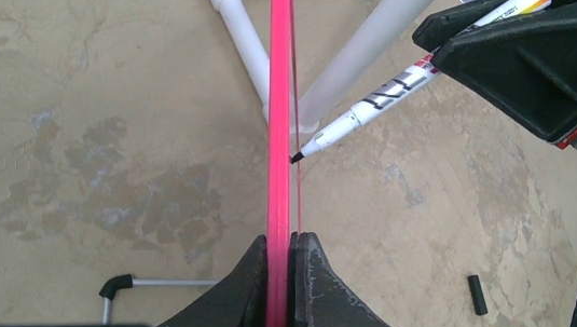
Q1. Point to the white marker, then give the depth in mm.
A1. (411,85), 194 mm

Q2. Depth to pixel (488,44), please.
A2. Approximately 181 mm

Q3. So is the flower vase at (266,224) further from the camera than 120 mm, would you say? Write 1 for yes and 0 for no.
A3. No flower vase in view, so I can't say.

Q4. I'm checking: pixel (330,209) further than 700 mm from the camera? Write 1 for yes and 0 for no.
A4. 0

